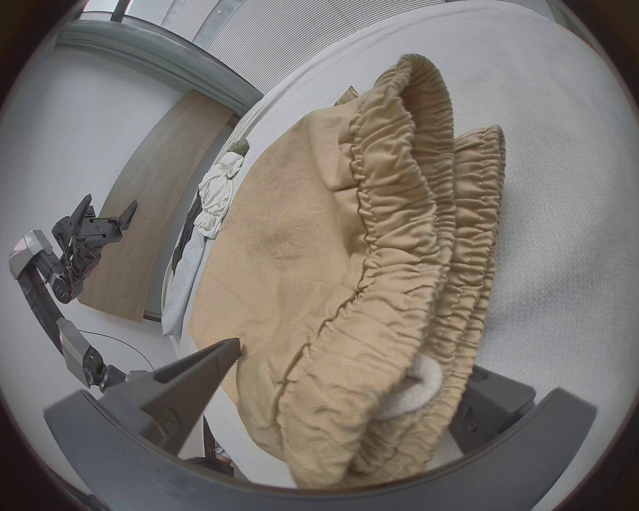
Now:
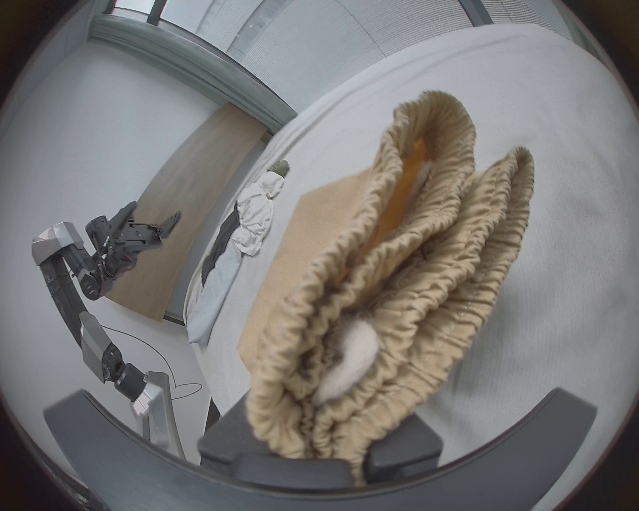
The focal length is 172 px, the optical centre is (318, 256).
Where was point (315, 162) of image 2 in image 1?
[270, 135]
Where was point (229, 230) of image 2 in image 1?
[193, 217]
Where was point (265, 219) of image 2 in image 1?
[223, 199]
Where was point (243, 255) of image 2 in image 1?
[205, 239]
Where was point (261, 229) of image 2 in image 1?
[219, 210]
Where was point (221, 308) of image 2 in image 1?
[189, 297]
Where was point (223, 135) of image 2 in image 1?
[187, 123]
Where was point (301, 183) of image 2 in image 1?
[257, 158]
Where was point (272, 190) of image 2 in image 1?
[231, 170]
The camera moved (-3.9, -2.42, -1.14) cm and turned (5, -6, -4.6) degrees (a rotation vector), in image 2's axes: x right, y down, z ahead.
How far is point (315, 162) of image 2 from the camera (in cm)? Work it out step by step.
Same point in image 1: (270, 135)
Lens distortion: too large to triangulate
Estimated depth ≈ 35.4 cm
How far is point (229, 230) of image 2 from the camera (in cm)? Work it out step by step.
Same point in image 1: (193, 217)
Lens distortion: too large to triangulate
Estimated depth ≈ 51.2 cm
